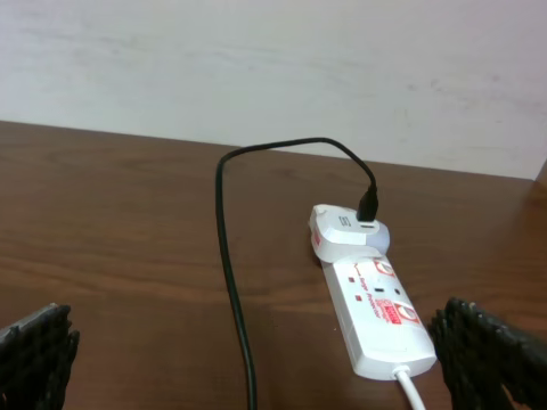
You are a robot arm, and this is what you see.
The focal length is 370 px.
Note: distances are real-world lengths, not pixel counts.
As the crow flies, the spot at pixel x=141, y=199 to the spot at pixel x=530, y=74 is 0.61 meters.
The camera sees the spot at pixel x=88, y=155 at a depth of 0.51 meters.
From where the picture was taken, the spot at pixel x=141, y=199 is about 0.43 meters away.
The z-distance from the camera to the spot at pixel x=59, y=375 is 0.09 meters.
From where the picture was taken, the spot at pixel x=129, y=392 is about 0.24 meters away.
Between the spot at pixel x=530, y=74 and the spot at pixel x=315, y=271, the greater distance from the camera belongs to the spot at pixel x=530, y=74.
